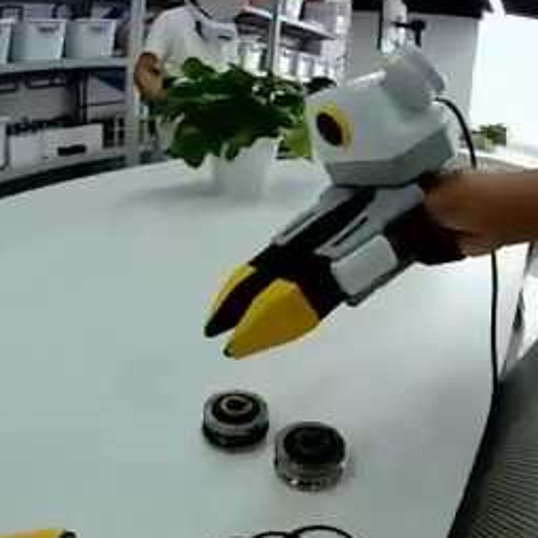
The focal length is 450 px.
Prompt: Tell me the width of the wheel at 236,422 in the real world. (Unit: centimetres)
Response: ~3.9 cm

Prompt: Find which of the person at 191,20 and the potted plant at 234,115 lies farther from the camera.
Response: the person

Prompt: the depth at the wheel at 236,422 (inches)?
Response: ~10.5 in

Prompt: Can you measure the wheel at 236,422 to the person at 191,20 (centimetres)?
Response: ~173.5 cm

